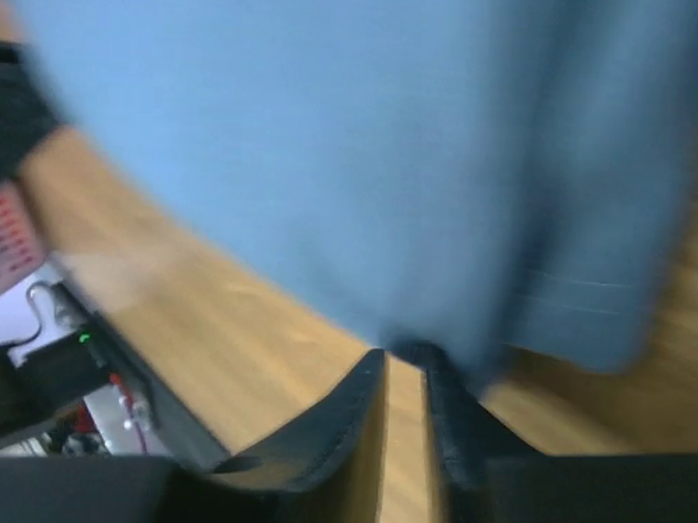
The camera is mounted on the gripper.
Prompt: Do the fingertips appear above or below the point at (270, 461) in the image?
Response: Above.

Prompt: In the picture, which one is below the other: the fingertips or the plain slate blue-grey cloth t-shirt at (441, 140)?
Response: The fingertips.

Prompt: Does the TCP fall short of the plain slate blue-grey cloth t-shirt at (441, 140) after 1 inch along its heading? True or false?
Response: False.

